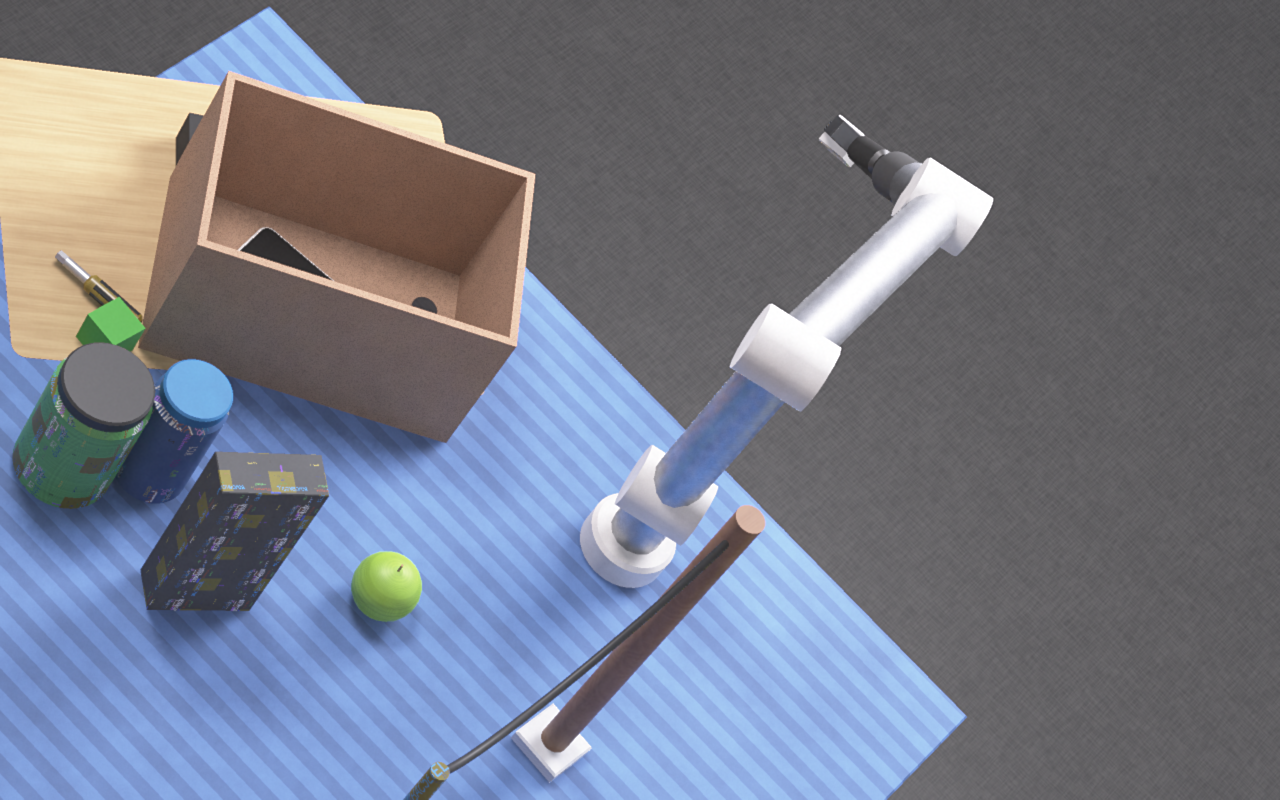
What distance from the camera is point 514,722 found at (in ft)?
8.963

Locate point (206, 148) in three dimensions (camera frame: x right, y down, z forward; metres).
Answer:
(-0.387, -0.225, 3.094)

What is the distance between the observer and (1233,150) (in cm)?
510.0

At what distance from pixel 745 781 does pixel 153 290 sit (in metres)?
0.698

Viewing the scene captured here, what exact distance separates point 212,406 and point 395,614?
0.842ft

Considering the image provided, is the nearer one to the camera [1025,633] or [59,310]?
[59,310]

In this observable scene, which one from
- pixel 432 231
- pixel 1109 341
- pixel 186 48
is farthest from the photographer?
pixel 1109 341

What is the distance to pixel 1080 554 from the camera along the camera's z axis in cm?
454.8

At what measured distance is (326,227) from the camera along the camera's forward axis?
3.270 m

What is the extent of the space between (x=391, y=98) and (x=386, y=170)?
1.280 metres

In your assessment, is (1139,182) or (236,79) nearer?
(236,79)

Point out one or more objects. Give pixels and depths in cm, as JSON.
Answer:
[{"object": "screwdriver", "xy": [94, 284], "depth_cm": 311.4}]

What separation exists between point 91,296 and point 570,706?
1.880ft

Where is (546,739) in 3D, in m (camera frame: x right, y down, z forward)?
(-0.082, 0.300, 3.054)

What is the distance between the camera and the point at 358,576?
3.043 meters

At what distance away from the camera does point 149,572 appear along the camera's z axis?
2975 millimetres

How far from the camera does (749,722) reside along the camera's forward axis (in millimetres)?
3187

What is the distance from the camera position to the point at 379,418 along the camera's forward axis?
10.443ft
